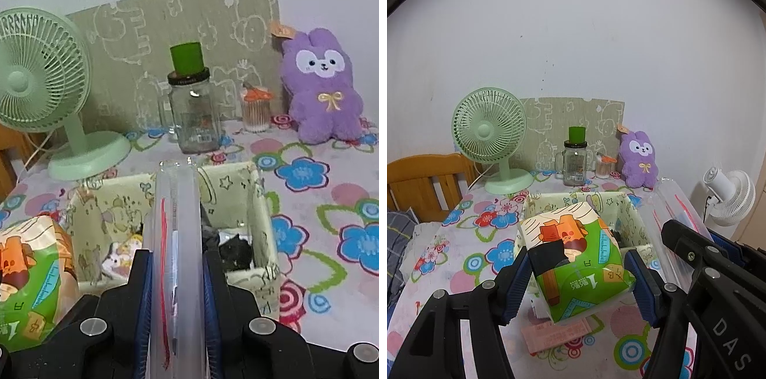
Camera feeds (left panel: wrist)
Find the depth of the surface at <329, 96>.
It's roughly 518 mm from the lens.

For this photo, is the flowered cloth located at <371, 239> or the surface at <88, 68> closer to the camera?
That would be the flowered cloth located at <371, 239>.

Can you tell how far the box located at <261, 233> is from the camera?
The box located at <261, 233> sits about 266 mm away.

What is the Euclidean distance between the box located at <261, 233> and the flowered cloth located at <371, 239>?
Roughly 175 mm in a straight line.

Estimate the true distance between the surface at <278, 351> and the surface at <349, 121>.
Approximately 539 mm.

Assess if the surface at <349, 121> is at a larger distance from the camera than the surface at <123, 51>. Reply YES or NO.
NO

For this image, determine the depth of the surface at <367, 316>.
That's 270 mm.

how far away is the surface at <278, 351> from the camera in this shot
It's roughly 71 mm from the lens.

